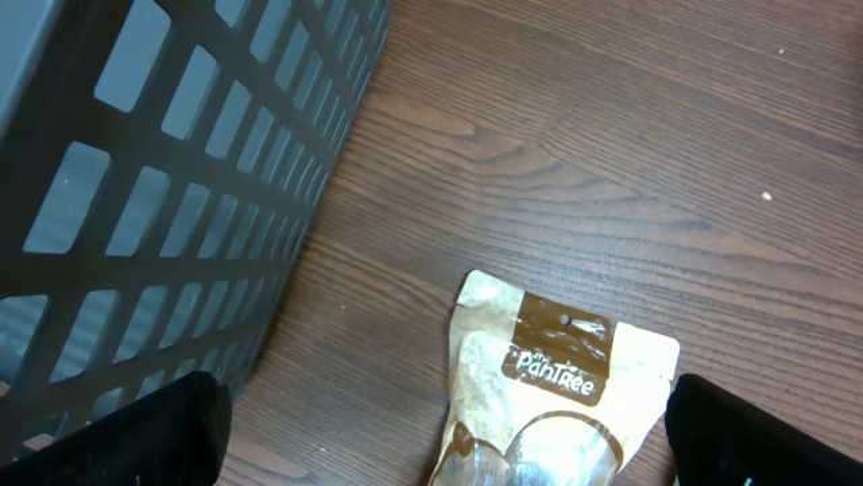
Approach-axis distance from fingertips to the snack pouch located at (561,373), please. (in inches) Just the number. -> 6
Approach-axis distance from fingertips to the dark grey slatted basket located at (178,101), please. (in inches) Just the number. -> 2
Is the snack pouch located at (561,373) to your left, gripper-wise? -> no
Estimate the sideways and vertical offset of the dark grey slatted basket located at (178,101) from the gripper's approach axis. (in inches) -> left 3; up 2
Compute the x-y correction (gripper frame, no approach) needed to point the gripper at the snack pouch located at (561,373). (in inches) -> right 3; down 5
